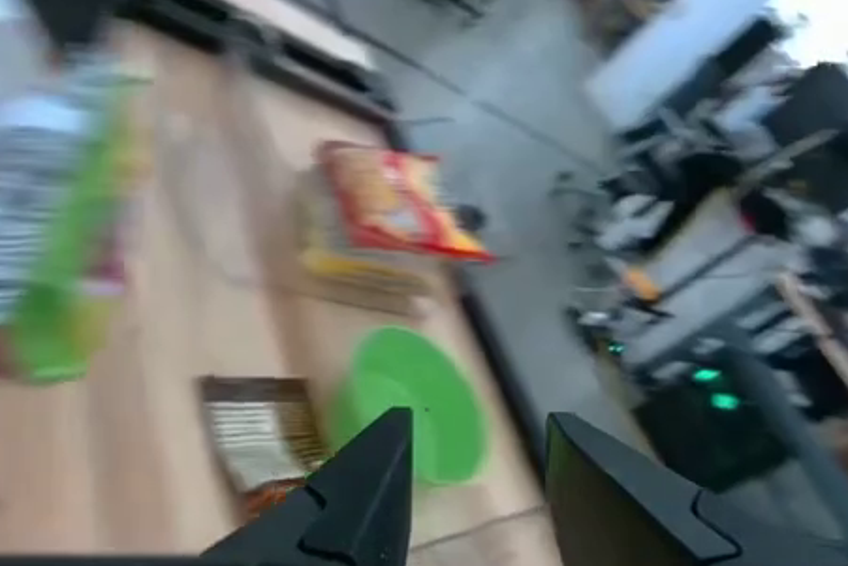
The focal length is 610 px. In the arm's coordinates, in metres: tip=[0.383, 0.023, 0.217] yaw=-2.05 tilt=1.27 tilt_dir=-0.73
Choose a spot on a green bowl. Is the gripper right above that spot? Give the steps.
Green bowl: at (407, 375)
Going straight down, the gripper lands: below the image
Offset right in the image ≈ 0.138 m
Offset up in the image ≈ 0.252 m
Image right, in the arm's axes = (cos(yaw), sin(yaw)) = (cos(-2.05), sin(-2.05)) = (-0.461, -0.887)
Image up, in the arm's axes = (-sin(yaw), cos(yaw)) = (0.887, -0.461)
Move = offset right * image right + offset up * image up = 0.138 * (-0.461, -0.887) + 0.252 * (0.887, -0.461) = (0.160, -0.239) m
New position = tip + move = (0.383, 0.023) + (0.160, -0.239) = (0.543, -0.216) m
Length of the move = sqrt(0.160^2 + (-0.239)^2) = 0.288 m
Lined up (within 0.02 m)? 0.288 >= 0.02, so no
